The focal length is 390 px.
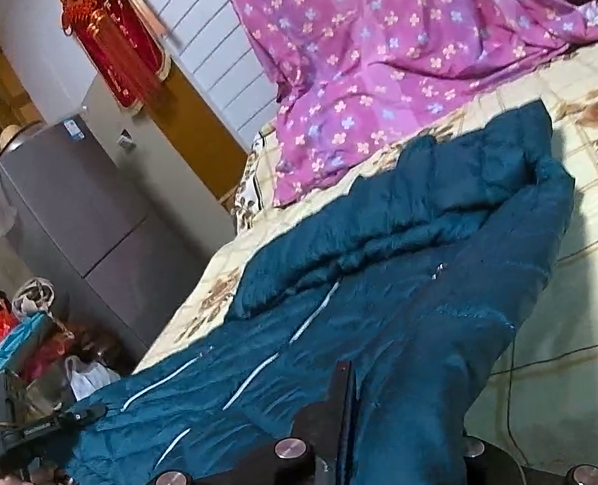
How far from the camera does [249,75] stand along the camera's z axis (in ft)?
4.992

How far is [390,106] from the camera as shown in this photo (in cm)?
110.2

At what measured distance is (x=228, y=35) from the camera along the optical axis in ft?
4.785

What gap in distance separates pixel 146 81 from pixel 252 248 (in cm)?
114.8

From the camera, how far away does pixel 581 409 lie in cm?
15.0

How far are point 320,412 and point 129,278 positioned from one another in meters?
1.700

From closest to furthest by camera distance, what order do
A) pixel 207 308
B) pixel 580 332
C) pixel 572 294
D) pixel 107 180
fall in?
pixel 580 332 < pixel 572 294 < pixel 207 308 < pixel 107 180

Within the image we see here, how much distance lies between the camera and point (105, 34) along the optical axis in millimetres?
1531

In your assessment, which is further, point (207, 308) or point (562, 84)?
point (207, 308)

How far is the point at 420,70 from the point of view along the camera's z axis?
3.652 feet

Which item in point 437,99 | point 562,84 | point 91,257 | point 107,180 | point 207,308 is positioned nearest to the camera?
point 562,84

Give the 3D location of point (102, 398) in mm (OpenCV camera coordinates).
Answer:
(-257, 186, 421)

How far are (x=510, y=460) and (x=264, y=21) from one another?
147.1 cm

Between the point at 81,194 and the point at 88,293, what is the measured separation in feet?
1.459

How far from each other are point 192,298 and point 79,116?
127.2cm

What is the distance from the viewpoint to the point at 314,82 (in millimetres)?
1301

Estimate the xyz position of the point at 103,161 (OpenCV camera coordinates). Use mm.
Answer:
(-976, -407, 1725)

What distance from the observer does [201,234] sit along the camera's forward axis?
208.4 centimetres

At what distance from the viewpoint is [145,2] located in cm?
148.4

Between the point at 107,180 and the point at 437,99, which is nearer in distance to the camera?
the point at 437,99

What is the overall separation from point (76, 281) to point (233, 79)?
1058mm

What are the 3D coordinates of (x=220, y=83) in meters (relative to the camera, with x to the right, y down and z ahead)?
(-0.362, -0.693, 1.592)
